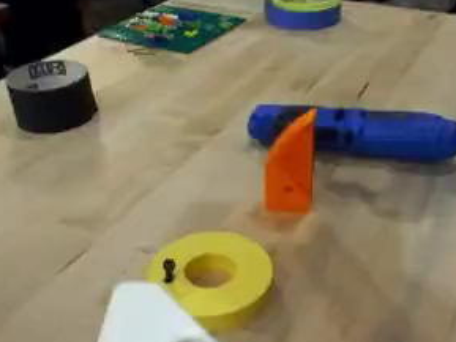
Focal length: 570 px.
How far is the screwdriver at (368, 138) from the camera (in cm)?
53.3
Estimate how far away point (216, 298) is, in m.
0.39
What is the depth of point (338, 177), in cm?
53.6
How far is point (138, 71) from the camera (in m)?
0.75
